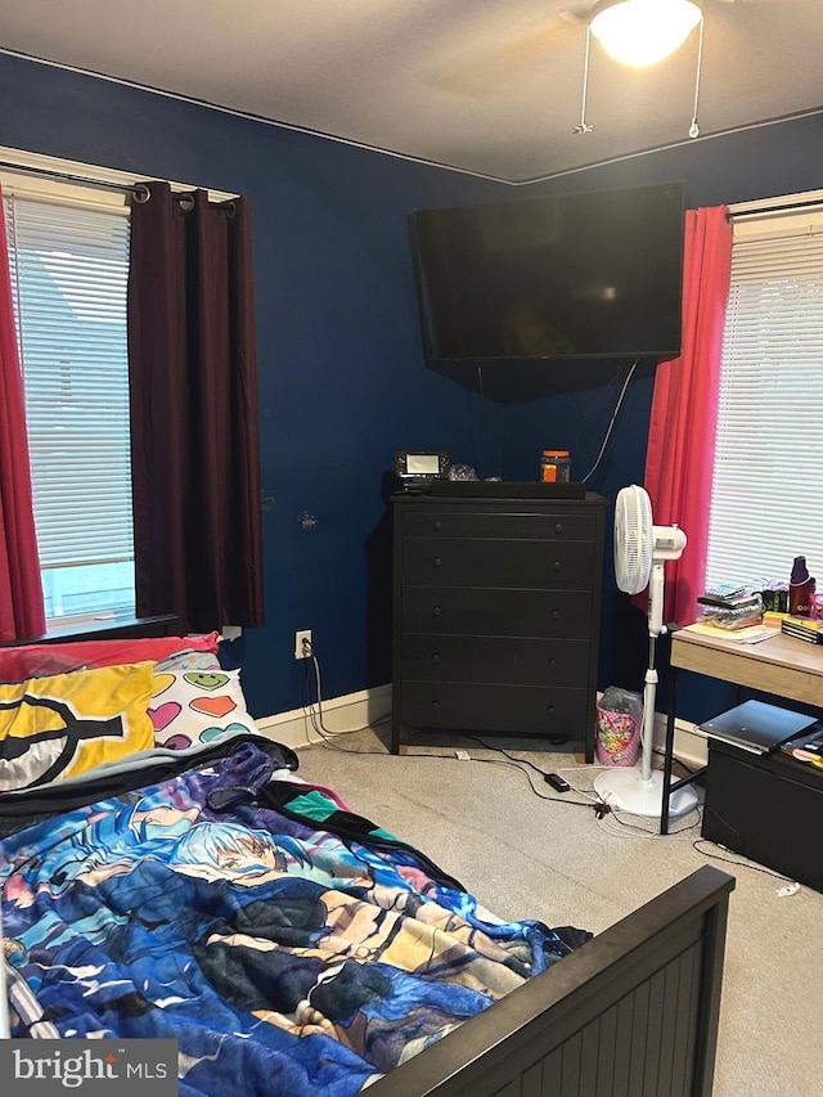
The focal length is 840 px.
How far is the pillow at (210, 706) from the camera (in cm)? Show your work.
Opposite edges: (150, 717), (252, 717)
Real span ≈ 29.3 cm
Span in pixels = 252 − 150 = 102 px
Distance from the camera = focal length × real span / span in pixels = 840 × 29.3 / 102 = 241.3 cm
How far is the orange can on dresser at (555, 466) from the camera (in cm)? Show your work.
Opposite edges: (555, 450), (555, 483)
Real span ≈ 14.0 cm
Span in pixels = 483 − 450 = 33 px
Distance from the camera = focal length × real span / span in pixels = 840 × 14.0 / 33 = 356.4 cm
